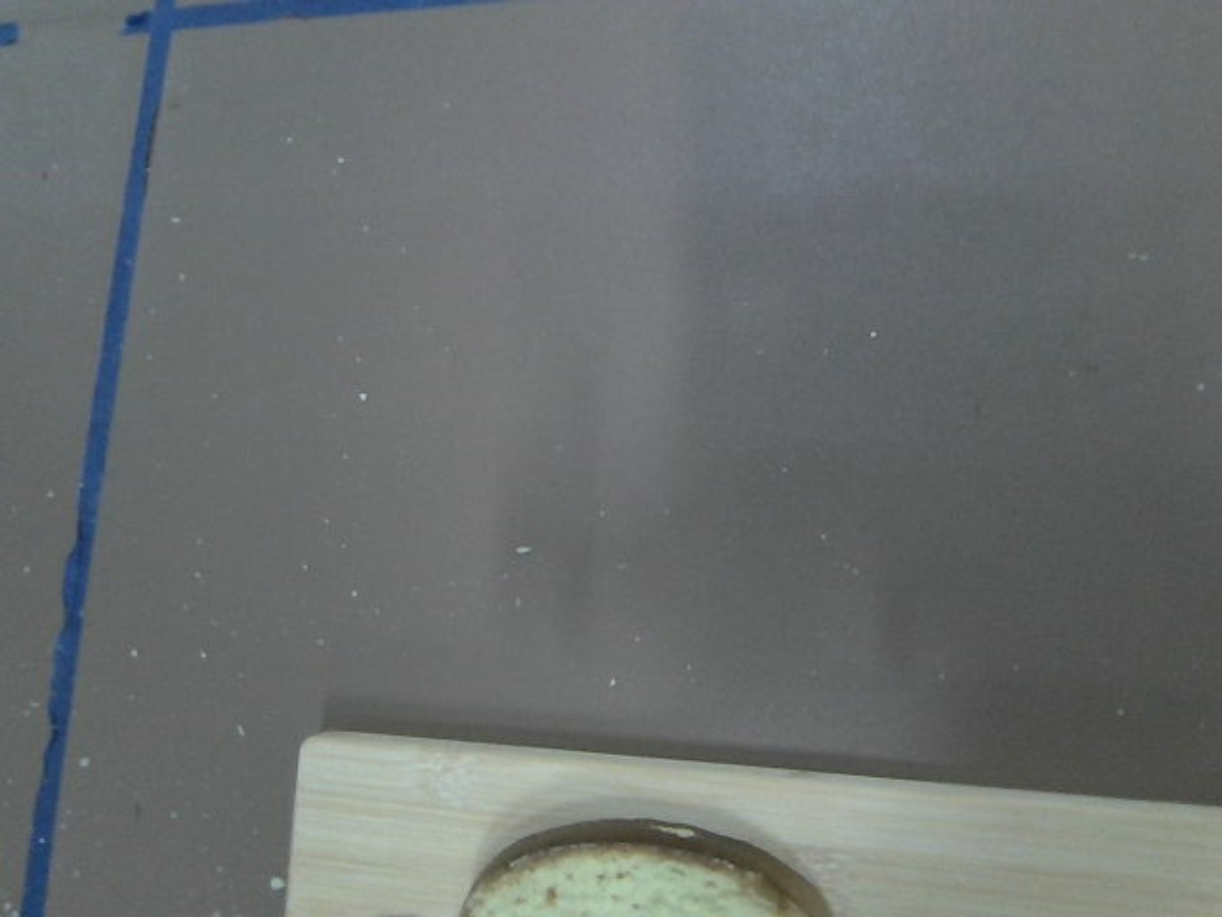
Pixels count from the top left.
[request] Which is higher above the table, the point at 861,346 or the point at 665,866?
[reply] point at 665,866
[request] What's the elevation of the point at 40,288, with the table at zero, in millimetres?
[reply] 0
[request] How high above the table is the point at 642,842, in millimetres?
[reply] 27
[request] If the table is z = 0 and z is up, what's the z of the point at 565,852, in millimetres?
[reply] 33
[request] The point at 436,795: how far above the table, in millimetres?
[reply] 17
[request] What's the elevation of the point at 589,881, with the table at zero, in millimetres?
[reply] 34
